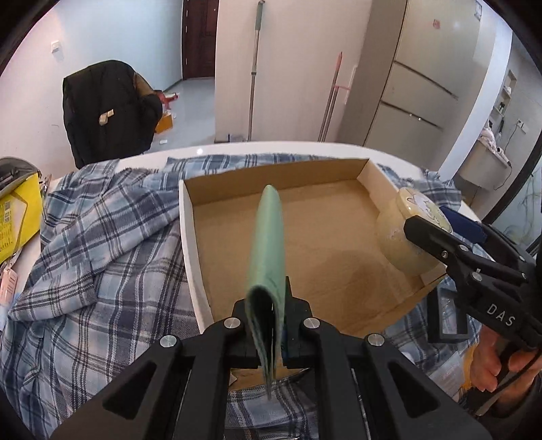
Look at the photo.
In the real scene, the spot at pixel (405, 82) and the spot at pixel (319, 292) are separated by 113.1 centimeters, point to point.
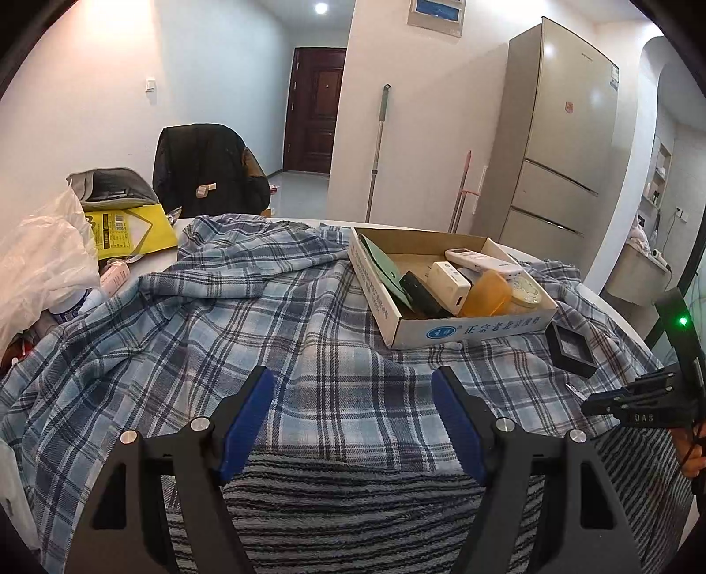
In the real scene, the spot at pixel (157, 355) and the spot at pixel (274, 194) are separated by 316.7 centimeters, point to point.
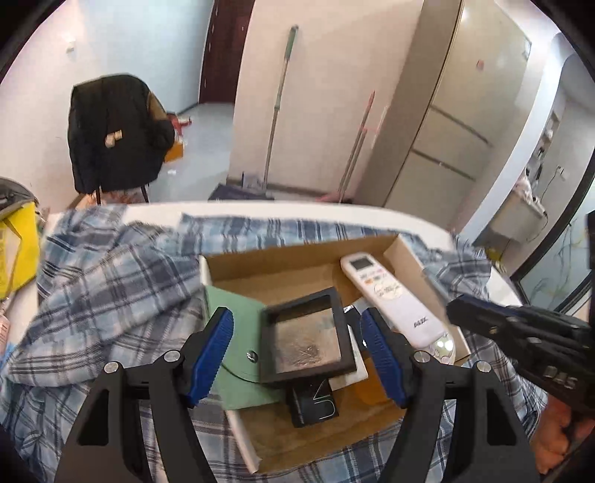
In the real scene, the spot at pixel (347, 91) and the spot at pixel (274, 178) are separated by 77.4 centimeters, point to point.
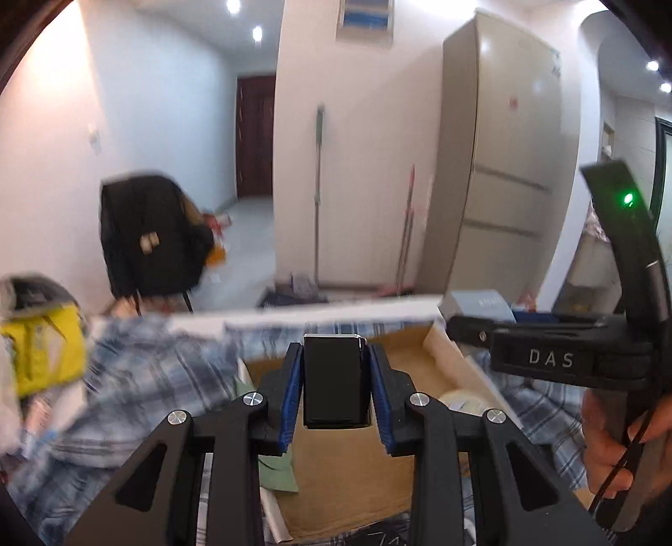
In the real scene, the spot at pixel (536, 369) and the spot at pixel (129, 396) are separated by 35.4 centimeters, point to point.
